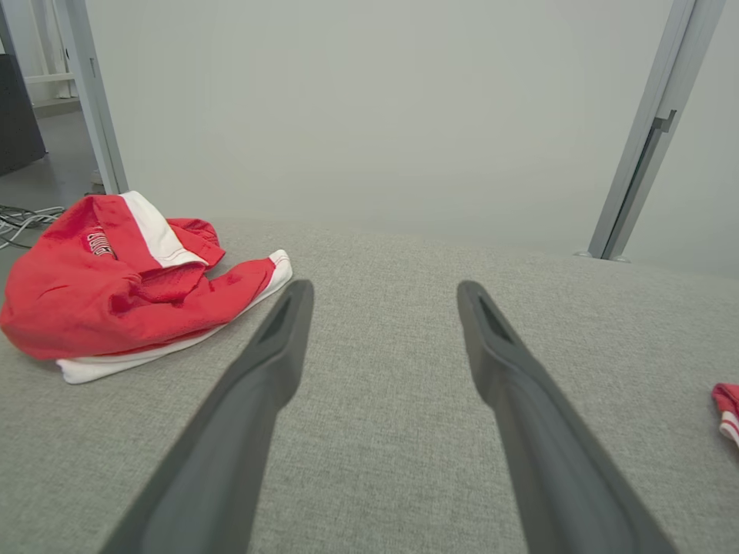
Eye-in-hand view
<question>Given pixel (x=499, y=368) and pixel (x=76, y=504), return the one farther from the camera.</question>
<answer>It's pixel (x=76, y=504).</answer>
<question>the depth at pixel (x=245, y=100)?</question>
<answer>I'd estimate 70.5 centimetres.</answer>
<question>How far into the scene is pixel (x=48, y=448), counting from the camera?</question>
<answer>20.6 centimetres or so.</answer>
<question>Tell me how far into the scene pixel (x=2, y=43) sits, measured from the camera.</question>
<answer>Looks like 163.1 centimetres.</answer>
<question>Which is closest to the camera between pixel (x=67, y=489) and pixel (x=677, y=333)?</question>
<answer>The closer one is pixel (x=67, y=489).</answer>
